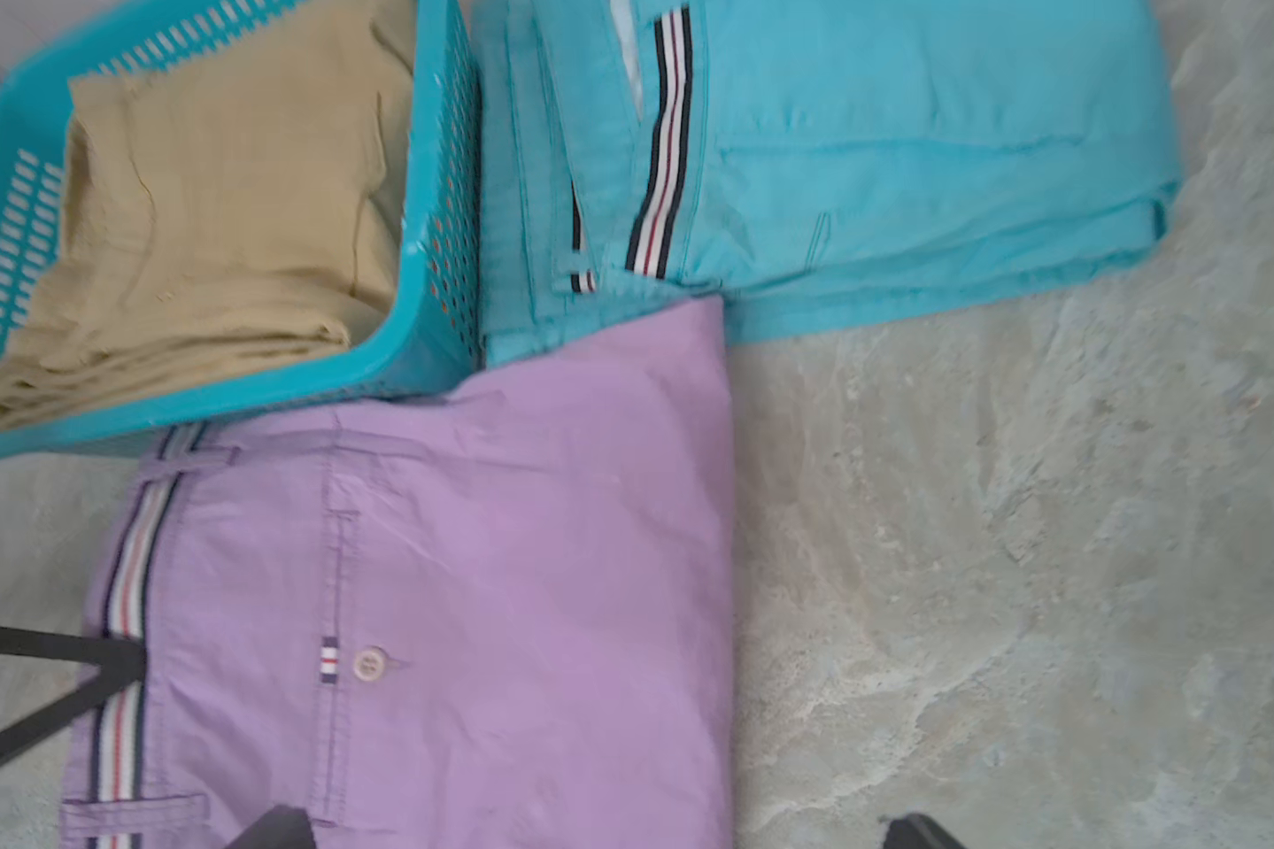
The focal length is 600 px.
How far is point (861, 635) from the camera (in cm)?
24.4
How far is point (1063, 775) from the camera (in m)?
0.21
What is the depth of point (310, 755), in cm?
26.9
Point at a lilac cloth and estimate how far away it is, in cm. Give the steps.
Location: (428, 592)
Edge pixels: (147, 647), (732, 648)
Apparent size = √((732 - 147)² + (648 - 647)²) = 585 px
Real size ≈ 27.1 cm
Depth = focal length × real size / apparent size = 600 × 27.1 / 585 = 27.8 cm
